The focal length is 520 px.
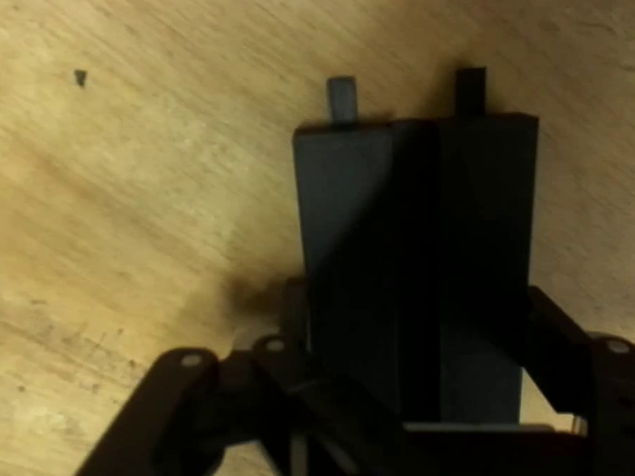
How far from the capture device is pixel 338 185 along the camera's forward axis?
0.139 m

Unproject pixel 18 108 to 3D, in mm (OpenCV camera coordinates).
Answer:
(-84, -36, 146)

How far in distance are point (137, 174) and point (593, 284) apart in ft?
0.484

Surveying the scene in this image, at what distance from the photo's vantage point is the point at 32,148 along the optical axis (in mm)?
150

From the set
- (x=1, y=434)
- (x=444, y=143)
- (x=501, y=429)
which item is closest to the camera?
(x=501, y=429)

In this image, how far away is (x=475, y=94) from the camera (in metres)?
0.144

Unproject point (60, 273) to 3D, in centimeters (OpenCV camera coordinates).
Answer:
(-8.2, 1.1, 16.4)

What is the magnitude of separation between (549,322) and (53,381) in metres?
0.160

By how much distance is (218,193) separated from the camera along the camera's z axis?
0.155m

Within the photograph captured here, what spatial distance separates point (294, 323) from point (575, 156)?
0.317 ft

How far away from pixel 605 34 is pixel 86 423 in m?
0.206

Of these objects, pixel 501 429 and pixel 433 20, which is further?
pixel 433 20

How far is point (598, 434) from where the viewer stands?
0.085 meters

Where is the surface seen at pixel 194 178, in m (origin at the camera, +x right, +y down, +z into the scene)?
(-0.037, -0.018, 0.153)

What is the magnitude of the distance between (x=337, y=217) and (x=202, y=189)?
43 millimetres

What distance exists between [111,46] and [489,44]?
0.338ft

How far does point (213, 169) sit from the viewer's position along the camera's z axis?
0.153 meters

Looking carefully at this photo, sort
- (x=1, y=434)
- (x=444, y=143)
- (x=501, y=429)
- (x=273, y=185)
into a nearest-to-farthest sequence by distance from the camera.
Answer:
(x=501, y=429), (x=444, y=143), (x=273, y=185), (x=1, y=434)

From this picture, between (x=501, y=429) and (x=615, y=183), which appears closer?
(x=501, y=429)

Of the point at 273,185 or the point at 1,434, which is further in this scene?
the point at 1,434

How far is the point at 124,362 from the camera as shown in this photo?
6.91 inches

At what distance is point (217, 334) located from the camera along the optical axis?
17.3cm

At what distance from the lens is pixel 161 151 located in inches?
5.92
